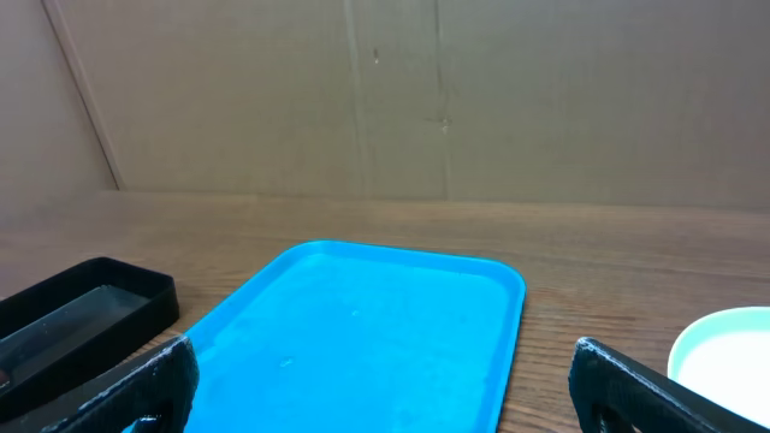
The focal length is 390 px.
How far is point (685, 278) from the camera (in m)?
0.389
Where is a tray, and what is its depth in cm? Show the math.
Location: (356, 343)
Edges: (190, 336), (515, 336)
Size in the image = 515 - 190 = 325 px
Physical size ≈ 31.2 cm
Depth = focal length × physical size / size in the image = 390 × 31.2 / 325 = 37.4 cm
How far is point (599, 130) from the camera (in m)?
0.528
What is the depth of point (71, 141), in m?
0.896
